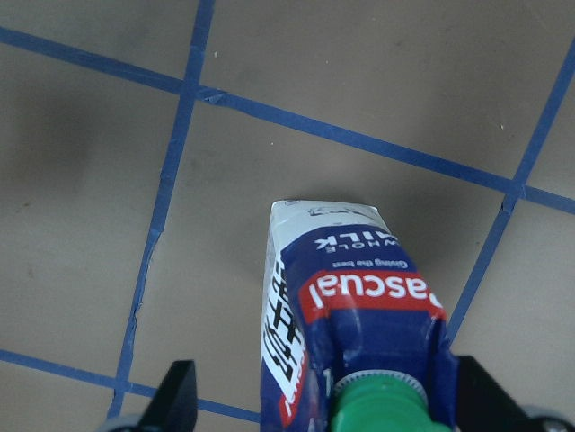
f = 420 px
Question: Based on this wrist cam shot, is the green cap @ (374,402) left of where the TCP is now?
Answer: No.

